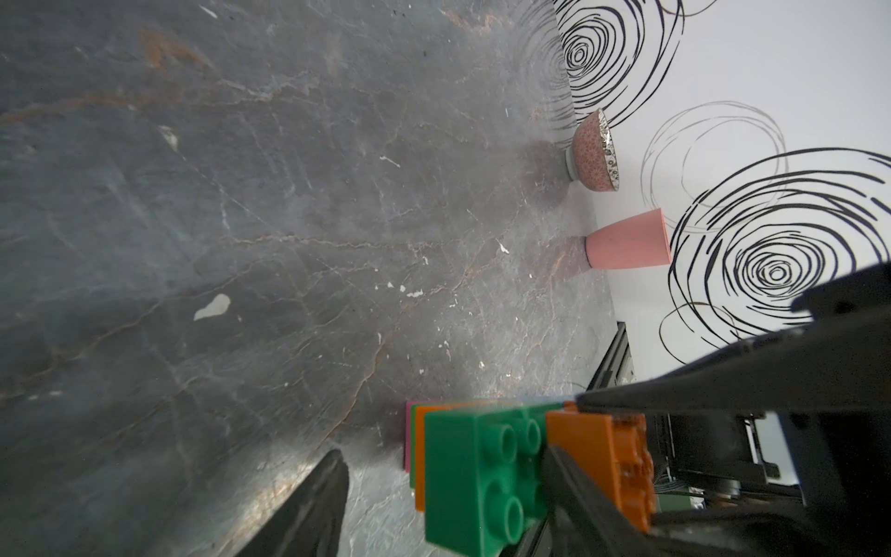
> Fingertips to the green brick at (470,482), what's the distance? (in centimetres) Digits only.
1.5
